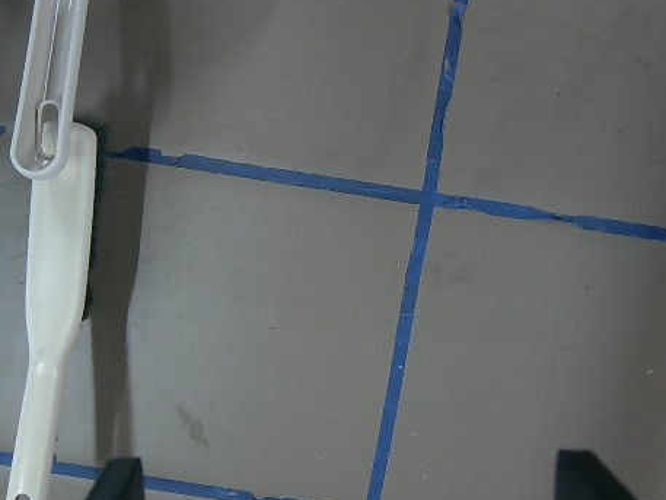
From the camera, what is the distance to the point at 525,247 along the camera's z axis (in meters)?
0.487

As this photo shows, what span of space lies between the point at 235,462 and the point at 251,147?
9.07 inches

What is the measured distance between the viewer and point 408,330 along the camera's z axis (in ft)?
1.614

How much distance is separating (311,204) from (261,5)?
0.464ft

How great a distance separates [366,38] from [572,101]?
148 mm

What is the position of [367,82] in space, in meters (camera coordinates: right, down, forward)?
(0.024, -0.116, 0.467)

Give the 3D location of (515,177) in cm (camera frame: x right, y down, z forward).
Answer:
(12.7, -5.1, 47.9)

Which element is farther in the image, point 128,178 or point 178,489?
point 178,489

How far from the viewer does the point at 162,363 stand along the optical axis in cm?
48.8

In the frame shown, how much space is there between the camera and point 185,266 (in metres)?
0.479

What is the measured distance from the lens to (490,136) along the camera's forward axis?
0.475 meters

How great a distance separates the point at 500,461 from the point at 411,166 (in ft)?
0.737

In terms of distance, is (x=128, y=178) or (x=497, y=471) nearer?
(x=128, y=178)

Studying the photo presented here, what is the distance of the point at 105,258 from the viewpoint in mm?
476

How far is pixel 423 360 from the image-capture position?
1.625ft

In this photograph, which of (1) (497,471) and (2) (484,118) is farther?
(1) (497,471)

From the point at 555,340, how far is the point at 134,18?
373mm

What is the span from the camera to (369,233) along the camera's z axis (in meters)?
0.481

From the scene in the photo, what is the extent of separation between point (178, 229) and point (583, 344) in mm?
300

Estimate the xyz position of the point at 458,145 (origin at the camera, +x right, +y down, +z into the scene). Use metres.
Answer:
(0.087, -0.073, 0.475)

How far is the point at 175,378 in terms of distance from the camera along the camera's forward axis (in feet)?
1.609
